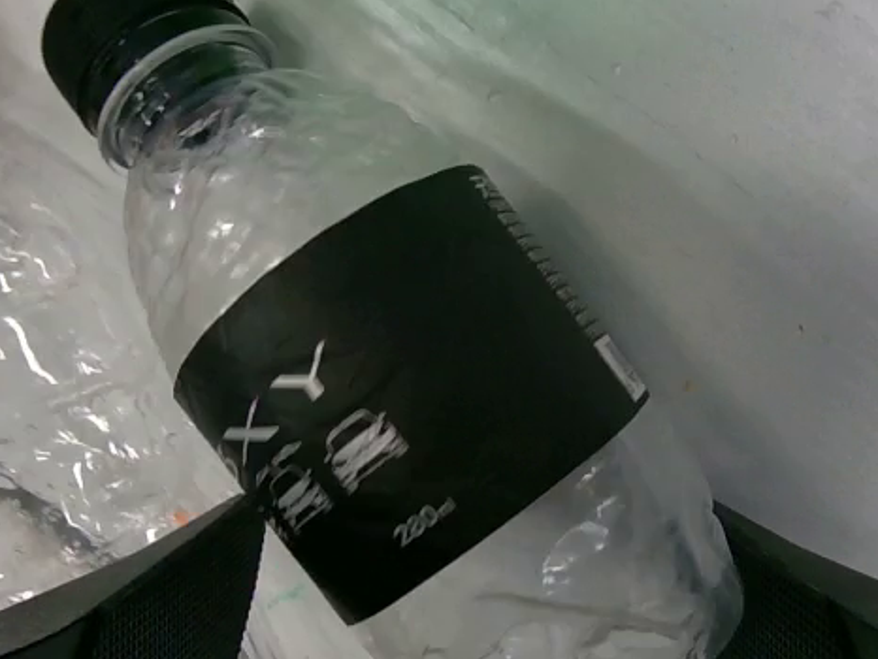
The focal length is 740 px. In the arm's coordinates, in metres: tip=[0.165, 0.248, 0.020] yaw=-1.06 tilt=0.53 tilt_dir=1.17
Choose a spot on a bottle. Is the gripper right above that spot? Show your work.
Bottle: pixel (441, 430)
Where the gripper would land: (487, 463)
Gap right in the image ≈ 0.012 m, after correcting for the viewing angle (in raw pixels, the point is left of the landing spot)
Gap up in the image ≈ 0.037 m
Image right, in the arm's axes = (cos(yaw), sin(yaw)) = (cos(-1.06), sin(-1.06)) = (0.489, -0.872)
Image up, in the arm's axes = (-sin(yaw), cos(yaw)) = (0.872, 0.489)
Move = gap right × image right + gap up × image up = 0.012 × (0.489, -0.872) + 0.037 × (0.872, 0.489) = (0.038, 0.008) m
New position = tip + move = (0.165, 0.248) + (0.038, 0.008) = (0.203, 0.256) m
Length of the move = √(0.038² + 0.008²) = 0.039 m
Lined up (within 0.02 m)? 0.039 ≥ 0.02, so no
